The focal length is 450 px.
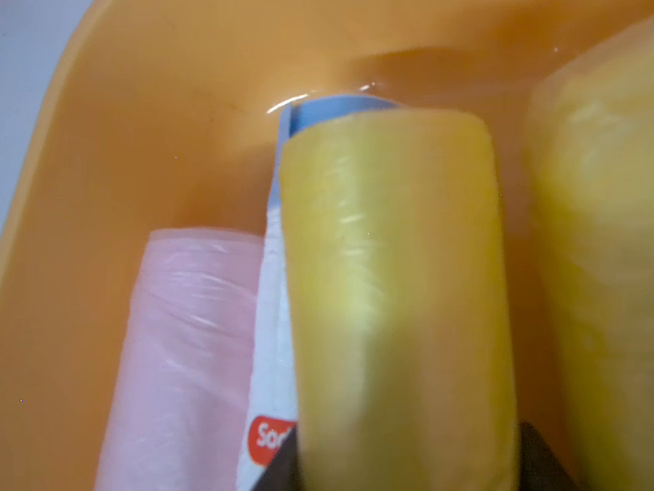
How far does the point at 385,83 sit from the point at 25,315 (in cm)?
13.0

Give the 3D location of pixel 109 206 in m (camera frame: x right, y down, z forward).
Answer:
(-0.071, -0.013, 0.167)

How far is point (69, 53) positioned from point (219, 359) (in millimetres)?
101

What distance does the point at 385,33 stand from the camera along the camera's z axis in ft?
0.449

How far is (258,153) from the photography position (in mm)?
191

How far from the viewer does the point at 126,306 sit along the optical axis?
172mm

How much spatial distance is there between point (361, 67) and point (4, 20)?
348 millimetres

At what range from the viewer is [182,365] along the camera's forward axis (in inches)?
5.65

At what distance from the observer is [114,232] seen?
0.169 metres

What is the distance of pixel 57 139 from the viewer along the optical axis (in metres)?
0.154

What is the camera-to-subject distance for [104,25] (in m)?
0.149

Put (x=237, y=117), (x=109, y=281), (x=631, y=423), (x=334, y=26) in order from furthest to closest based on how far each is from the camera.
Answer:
1. (x=237, y=117)
2. (x=109, y=281)
3. (x=334, y=26)
4. (x=631, y=423)

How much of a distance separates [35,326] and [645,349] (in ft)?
0.532

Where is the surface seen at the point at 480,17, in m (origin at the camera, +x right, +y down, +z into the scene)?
(0.045, -0.063, 0.121)

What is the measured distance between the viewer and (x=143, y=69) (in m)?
0.162

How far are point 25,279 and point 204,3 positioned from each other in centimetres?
9.4

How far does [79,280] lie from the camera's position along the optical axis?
0.162m

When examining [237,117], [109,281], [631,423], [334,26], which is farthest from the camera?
[237,117]

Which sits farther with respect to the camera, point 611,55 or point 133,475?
point 133,475

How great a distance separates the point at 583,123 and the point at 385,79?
0.090 metres

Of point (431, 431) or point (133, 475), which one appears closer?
point (431, 431)

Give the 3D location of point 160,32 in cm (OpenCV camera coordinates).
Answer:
(-5.4, -6.7, 15.5)

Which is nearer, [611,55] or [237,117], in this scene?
[611,55]
